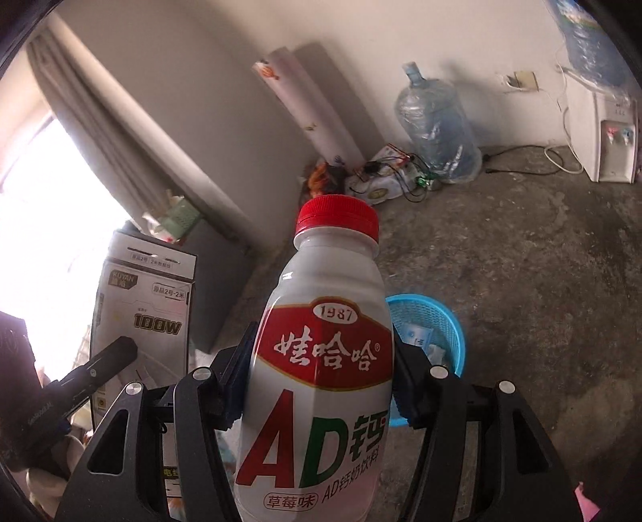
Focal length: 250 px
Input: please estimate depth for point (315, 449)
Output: 6.1 cm.
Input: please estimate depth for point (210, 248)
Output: 113.3 cm.
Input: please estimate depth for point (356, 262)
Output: 9.7 cm.
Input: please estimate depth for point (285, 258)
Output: 120.2 cm.
